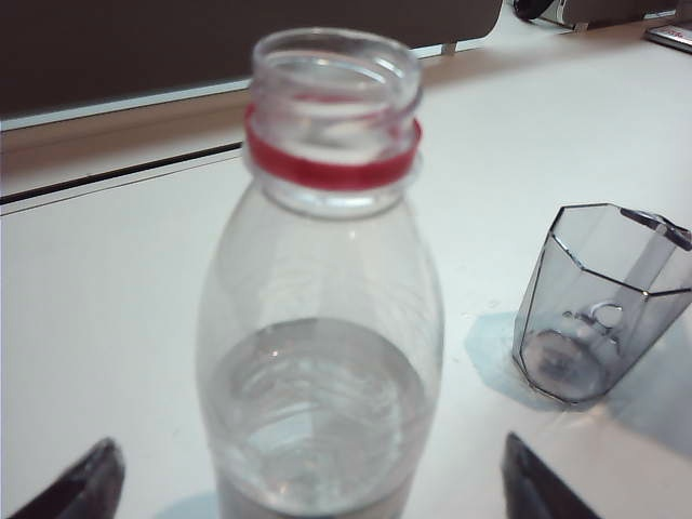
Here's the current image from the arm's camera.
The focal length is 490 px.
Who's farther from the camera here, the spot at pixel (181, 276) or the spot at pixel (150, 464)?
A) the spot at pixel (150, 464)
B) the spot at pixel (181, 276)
B) the spot at pixel (181, 276)
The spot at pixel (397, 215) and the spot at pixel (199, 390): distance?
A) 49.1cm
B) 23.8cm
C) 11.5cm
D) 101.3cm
B) 23.8cm
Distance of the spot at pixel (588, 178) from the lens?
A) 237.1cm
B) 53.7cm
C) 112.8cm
B) 53.7cm
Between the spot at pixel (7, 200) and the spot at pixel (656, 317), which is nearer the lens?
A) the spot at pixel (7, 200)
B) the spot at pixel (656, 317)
B) the spot at pixel (656, 317)
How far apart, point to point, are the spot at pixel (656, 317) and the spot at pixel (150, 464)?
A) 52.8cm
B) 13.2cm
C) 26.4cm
C) 26.4cm
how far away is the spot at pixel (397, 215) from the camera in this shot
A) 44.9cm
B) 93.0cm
A) 44.9cm
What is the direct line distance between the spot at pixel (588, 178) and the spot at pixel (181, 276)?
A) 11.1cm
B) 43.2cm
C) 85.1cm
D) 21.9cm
B) 43.2cm
